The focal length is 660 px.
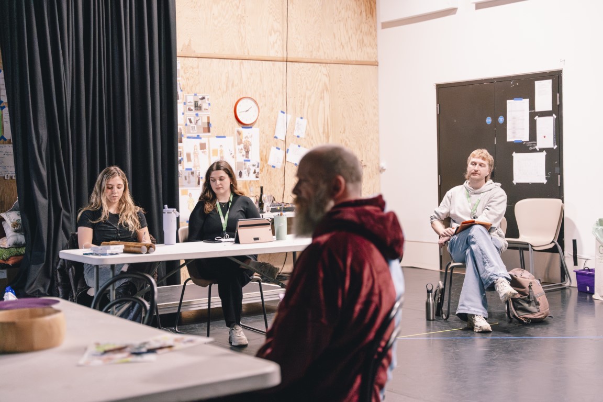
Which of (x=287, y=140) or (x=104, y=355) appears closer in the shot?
(x=104, y=355)

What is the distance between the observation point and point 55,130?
5.58 m

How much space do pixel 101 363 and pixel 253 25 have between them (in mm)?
6197

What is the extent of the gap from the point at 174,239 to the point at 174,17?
268 centimetres

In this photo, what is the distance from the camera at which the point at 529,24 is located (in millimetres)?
6656

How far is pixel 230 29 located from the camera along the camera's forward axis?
7.00 metres

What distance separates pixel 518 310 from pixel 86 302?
117 inches

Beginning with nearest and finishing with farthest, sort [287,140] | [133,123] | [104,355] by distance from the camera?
[104,355], [133,123], [287,140]

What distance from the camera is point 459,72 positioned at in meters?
7.19

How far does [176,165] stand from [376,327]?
482cm

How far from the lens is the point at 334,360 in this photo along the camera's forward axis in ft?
5.28

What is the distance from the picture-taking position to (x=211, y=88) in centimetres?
688

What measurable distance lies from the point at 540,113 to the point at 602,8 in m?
1.10

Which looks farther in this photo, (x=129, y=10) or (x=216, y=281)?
(x=129, y=10)

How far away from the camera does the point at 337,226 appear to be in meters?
1.67

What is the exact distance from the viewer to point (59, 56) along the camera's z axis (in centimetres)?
557

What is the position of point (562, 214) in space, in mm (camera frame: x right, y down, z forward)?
(2471, 126, 6289)

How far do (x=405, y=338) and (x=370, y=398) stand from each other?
279cm

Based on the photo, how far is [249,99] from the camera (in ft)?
23.2

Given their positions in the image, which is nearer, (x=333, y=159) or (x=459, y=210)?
(x=333, y=159)

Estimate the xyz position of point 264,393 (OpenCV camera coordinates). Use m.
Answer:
(-0.09, 0.48, 1.64)

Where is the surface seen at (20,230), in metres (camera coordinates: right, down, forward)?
(-2.40, 0.25, 5.66)

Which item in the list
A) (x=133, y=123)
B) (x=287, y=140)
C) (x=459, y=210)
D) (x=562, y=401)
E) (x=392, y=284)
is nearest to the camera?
(x=392, y=284)
